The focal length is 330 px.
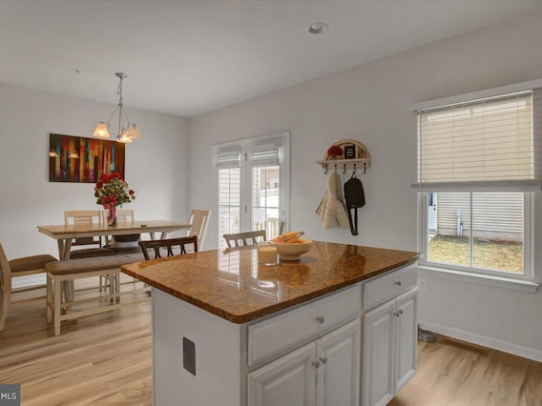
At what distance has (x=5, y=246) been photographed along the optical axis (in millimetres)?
4027

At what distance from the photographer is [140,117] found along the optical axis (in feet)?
17.1

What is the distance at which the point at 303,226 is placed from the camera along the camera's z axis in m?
4.04

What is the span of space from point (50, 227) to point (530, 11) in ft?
15.1

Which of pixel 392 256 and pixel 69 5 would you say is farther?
pixel 69 5

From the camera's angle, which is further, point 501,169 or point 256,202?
point 256,202

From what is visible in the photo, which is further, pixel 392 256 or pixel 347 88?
pixel 347 88

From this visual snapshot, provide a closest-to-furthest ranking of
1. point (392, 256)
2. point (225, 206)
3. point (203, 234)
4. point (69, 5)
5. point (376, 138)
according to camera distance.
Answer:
point (392, 256) → point (69, 5) → point (376, 138) → point (203, 234) → point (225, 206)

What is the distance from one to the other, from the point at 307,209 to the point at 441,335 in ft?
6.07

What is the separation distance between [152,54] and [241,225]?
102 inches

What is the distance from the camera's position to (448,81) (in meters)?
2.93

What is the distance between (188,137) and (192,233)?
220cm

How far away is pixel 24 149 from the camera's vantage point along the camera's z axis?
4134mm

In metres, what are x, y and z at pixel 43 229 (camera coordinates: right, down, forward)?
(-2.23, 0.26, 3.14)

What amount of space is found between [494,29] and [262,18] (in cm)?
186

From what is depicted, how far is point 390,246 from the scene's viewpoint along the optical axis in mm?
3267

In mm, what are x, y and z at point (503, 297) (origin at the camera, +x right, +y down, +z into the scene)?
(1835, 751, 2659)

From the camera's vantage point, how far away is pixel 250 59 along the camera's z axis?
3327mm

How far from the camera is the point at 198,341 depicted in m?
1.19

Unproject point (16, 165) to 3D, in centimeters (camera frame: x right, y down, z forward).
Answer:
(-326, -48, 408)

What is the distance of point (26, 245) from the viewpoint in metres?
4.18

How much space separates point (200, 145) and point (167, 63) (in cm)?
227

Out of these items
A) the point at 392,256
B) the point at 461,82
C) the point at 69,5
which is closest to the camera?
the point at 392,256
